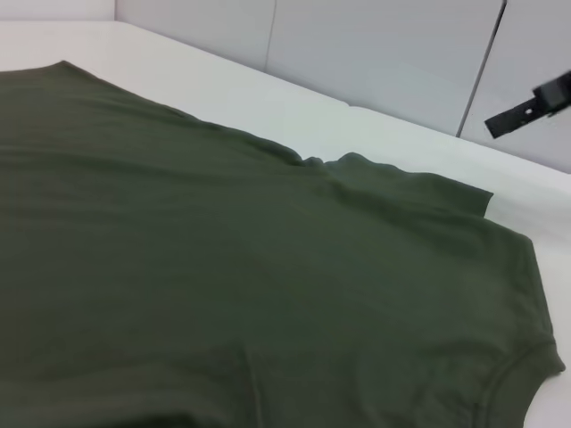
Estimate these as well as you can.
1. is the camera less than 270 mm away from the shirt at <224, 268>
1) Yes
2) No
2
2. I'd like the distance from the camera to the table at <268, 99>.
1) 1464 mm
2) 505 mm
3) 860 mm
3
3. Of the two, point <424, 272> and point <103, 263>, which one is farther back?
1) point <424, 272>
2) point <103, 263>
1
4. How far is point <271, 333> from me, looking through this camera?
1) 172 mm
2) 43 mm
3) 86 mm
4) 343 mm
4
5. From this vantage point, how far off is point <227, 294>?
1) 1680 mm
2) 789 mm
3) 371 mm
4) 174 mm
3
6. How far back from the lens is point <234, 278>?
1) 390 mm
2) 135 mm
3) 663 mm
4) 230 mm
1
